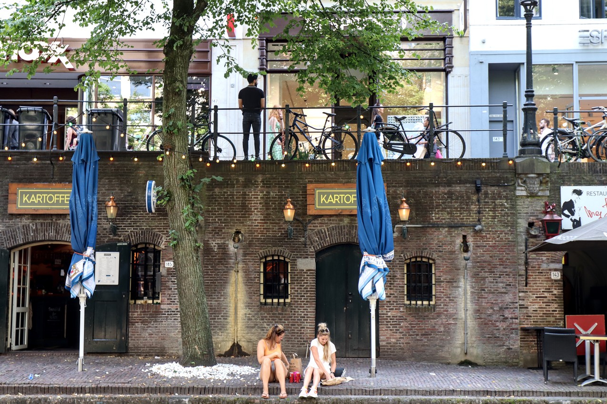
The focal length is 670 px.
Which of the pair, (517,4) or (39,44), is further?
(517,4)

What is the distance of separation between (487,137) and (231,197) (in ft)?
27.2

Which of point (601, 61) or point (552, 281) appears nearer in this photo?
point (552, 281)

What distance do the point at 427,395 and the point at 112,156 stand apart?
8.91 meters

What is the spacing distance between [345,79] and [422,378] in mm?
7044

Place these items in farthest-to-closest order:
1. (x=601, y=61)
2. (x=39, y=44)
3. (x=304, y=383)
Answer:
(x=601, y=61), (x=39, y=44), (x=304, y=383)

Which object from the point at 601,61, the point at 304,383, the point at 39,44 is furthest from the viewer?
the point at 601,61

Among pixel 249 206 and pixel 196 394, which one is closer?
pixel 196 394

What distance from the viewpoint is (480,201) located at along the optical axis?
1502 centimetres

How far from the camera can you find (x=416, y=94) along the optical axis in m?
19.5

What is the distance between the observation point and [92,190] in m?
13.7

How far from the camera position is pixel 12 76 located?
20578 millimetres

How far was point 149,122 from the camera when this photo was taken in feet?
64.2

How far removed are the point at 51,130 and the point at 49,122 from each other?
0.28m

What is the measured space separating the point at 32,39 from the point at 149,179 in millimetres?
3907

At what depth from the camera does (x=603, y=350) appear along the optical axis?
14.4 metres

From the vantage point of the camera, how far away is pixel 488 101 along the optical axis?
19.6 metres

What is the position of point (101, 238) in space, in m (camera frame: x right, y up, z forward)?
(-4.70, -0.86, 15.48)

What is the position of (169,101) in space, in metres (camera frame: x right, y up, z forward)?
(-2.67, 2.01, 13.28)

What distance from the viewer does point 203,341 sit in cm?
1292

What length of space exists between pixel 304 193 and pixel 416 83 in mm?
6222

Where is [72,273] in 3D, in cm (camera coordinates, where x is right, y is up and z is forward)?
(-460, -141, 1323)

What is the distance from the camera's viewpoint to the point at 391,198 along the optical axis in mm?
15219
